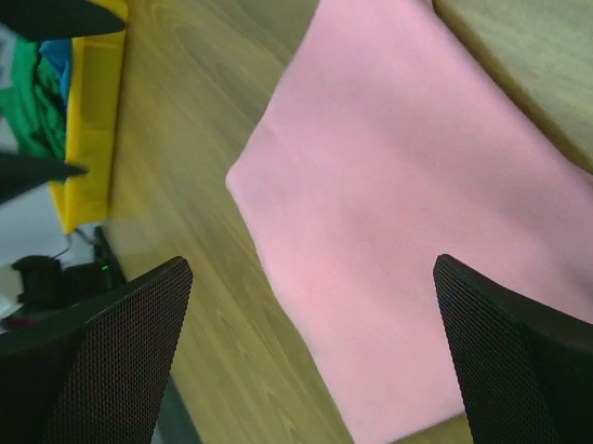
<question>does the gripper need to shift left to line up with the pink cloth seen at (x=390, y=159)</question>
<answer>no</answer>
<question>What is the depth value of the pink cloth in cm? Digits only.</question>
<answer>23.9</answer>
